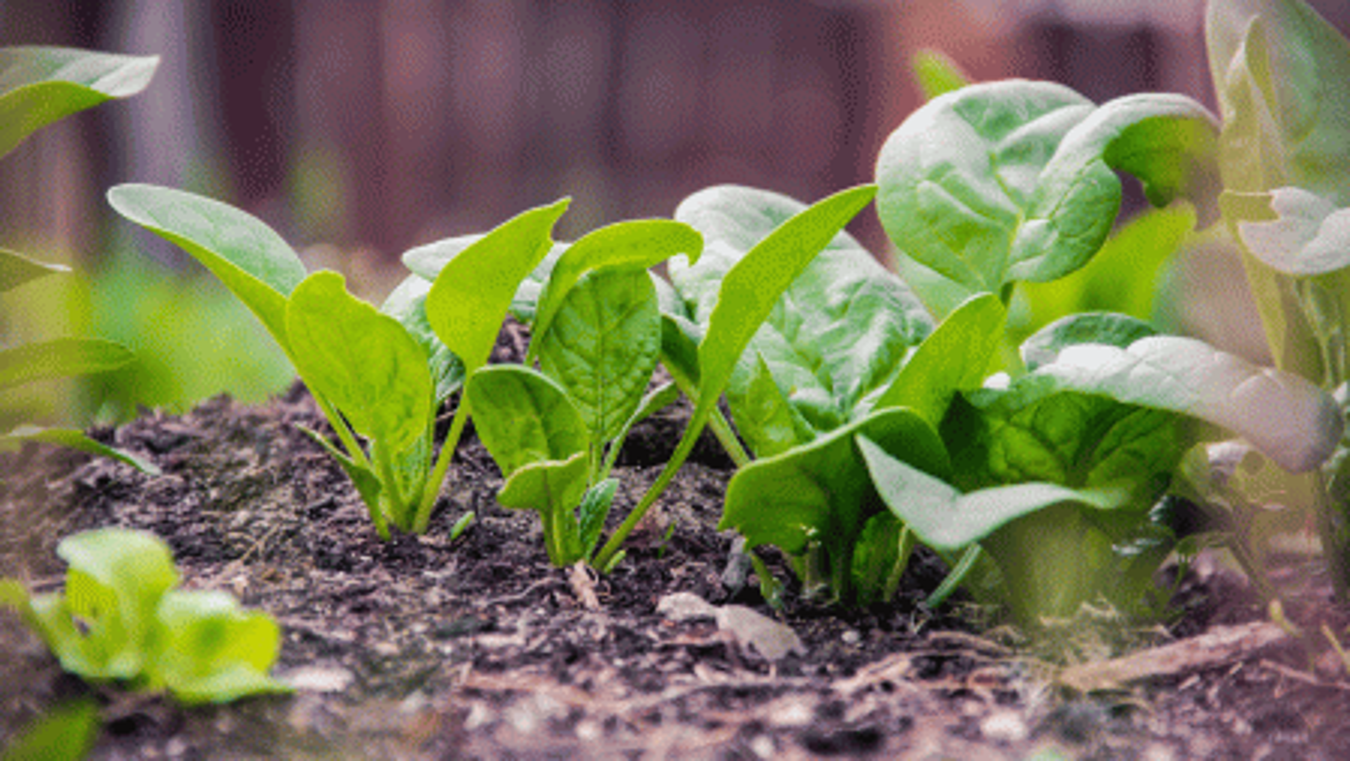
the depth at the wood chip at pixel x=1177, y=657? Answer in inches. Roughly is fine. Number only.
11

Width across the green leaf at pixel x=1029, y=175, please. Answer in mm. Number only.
53

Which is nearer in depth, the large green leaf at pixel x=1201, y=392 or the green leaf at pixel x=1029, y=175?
large green leaf

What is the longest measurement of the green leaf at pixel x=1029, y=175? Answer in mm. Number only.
90

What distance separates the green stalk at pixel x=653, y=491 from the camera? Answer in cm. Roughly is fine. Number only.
33

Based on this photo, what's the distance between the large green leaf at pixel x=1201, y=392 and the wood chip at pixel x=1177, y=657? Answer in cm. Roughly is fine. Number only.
6

